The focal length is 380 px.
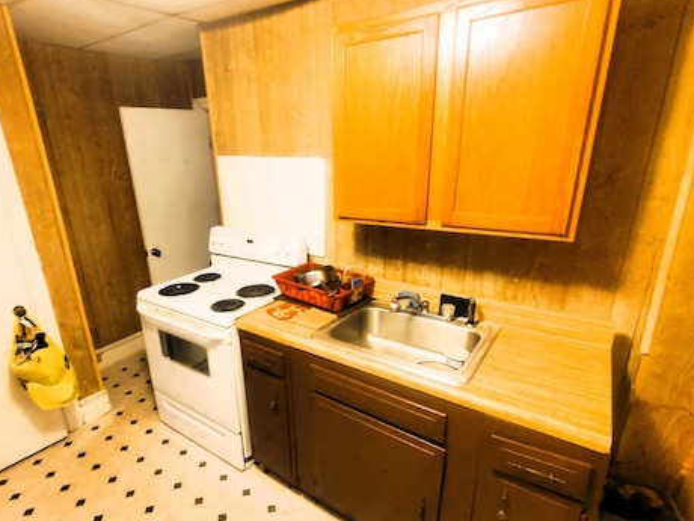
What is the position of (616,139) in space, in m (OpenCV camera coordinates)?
(0.96, -0.44, 1.46)

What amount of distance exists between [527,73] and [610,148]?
0.48 metres

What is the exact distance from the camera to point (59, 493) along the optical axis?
1.86 meters

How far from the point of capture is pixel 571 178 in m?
1.28

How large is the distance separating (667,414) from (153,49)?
3.70 m

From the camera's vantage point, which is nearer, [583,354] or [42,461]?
[583,354]

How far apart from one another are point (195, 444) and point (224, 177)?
1734mm

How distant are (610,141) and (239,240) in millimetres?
1987

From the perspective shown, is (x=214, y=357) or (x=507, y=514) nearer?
(x=507, y=514)

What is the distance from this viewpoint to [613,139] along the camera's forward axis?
57.8 inches

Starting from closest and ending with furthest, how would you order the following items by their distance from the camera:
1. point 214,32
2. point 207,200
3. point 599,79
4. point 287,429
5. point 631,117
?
point 599,79
point 631,117
point 287,429
point 214,32
point 207,200

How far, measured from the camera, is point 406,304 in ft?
5.93

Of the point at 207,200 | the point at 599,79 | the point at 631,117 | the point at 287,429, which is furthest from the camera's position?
the point at 207,200

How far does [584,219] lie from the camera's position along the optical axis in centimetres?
157

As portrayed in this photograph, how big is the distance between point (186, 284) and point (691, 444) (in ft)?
8.19

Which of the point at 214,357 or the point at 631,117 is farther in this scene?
the point at 214,357

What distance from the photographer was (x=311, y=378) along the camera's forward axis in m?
1.59

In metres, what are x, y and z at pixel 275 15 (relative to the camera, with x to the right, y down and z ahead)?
(-0.41, -1.34, 2.06)

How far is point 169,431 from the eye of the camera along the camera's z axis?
2.32 metres

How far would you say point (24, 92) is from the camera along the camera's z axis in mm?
1864

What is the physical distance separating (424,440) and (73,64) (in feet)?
10.9

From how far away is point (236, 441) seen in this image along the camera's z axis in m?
1.98

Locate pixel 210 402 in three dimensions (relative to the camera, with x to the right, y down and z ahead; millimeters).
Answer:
(-764, 785, 1994)
